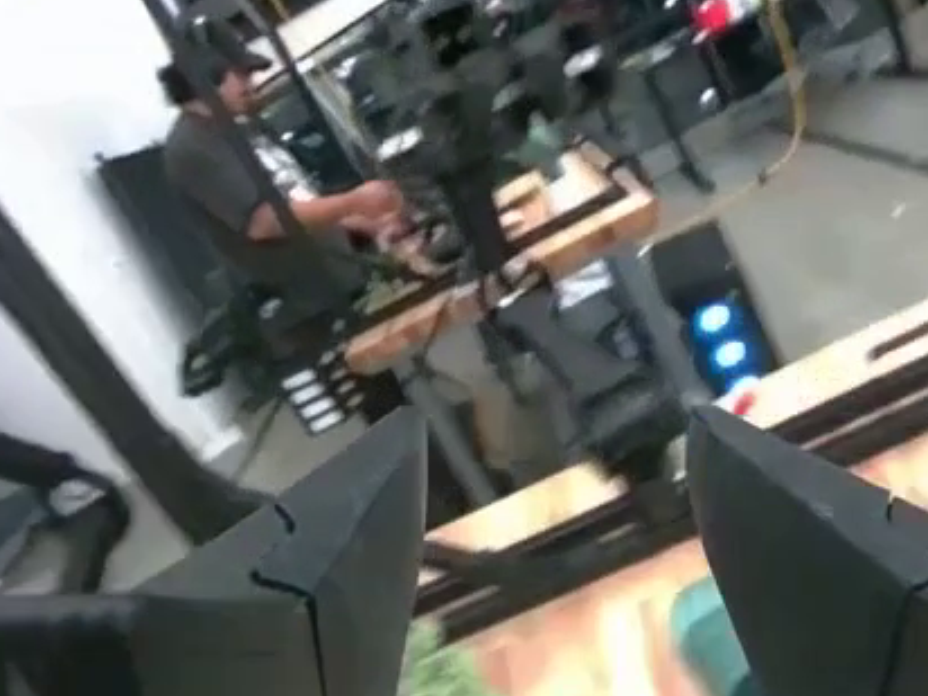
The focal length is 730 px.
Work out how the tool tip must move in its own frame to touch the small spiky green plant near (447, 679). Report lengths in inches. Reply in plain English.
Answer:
In gripper coordinates, the offset from the fingertips to the small spiky green plant near (447, 679) is 1.9 inches left, 13.3 inches down and 10.4 inches forward.
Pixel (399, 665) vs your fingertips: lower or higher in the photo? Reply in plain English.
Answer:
Pixel (399, 665) is lower in the photo.
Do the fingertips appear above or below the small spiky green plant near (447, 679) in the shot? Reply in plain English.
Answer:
In the shot, the fingertips are above the small spiky green plant near (447, 679).
